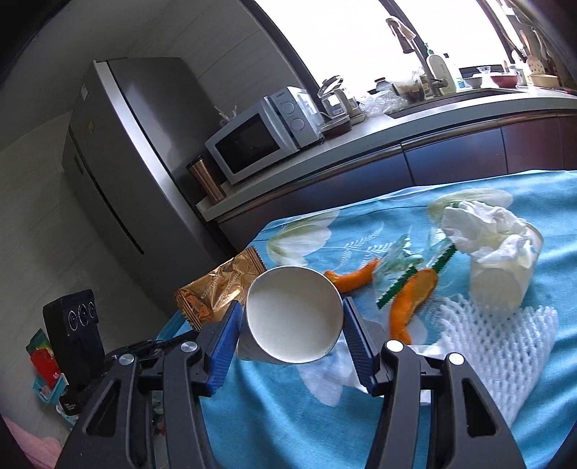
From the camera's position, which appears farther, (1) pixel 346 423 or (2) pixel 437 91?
(2) pixel 437 91

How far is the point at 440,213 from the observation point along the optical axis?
0.817ft

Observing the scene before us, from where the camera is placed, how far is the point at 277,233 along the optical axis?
1.583 ft

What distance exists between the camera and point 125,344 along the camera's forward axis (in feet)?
3.717

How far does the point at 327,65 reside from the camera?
2.888 ft

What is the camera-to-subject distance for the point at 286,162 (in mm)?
745

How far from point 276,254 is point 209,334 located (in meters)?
0.324

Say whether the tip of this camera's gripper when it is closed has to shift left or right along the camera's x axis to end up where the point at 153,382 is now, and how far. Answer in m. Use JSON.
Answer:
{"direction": "left", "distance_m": 0.050}

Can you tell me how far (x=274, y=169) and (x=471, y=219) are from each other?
2.263 ft

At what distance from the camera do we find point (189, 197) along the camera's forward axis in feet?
2.689

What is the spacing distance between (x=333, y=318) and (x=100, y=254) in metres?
1.690

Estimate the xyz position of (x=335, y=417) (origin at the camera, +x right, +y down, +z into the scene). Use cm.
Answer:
(3.7, 13.5, 14.0)

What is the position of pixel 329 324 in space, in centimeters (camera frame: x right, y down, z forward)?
(2.1, 3.9, 11.0)

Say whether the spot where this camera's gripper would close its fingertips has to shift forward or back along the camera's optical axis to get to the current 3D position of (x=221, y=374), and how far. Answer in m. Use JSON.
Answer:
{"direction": "back", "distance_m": 0.054}

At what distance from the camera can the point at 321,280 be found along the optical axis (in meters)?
0.122

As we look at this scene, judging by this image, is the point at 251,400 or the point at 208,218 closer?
the point at 251,400

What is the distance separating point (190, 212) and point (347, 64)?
3.590 feet

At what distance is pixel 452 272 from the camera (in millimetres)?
184

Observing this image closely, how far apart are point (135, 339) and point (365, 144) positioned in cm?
174.6

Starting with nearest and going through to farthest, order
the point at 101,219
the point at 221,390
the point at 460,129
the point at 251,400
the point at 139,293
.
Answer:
the point at 251,400 → the point at 221,390 → the point at 460,129 → the point at 101,219 → the point at 139,293

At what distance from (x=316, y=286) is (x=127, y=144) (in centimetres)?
92.4

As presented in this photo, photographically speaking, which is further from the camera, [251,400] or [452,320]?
[251,400]

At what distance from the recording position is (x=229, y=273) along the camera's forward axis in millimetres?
222

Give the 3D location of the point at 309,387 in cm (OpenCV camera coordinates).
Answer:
(1.8, 12.6, 17.5)

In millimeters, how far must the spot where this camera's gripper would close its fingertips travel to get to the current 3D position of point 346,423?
108

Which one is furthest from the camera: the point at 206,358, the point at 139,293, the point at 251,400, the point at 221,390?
the point at 139,293

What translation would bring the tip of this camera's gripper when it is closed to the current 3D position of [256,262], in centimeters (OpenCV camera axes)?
(-3.7, -2.3, 10.9)
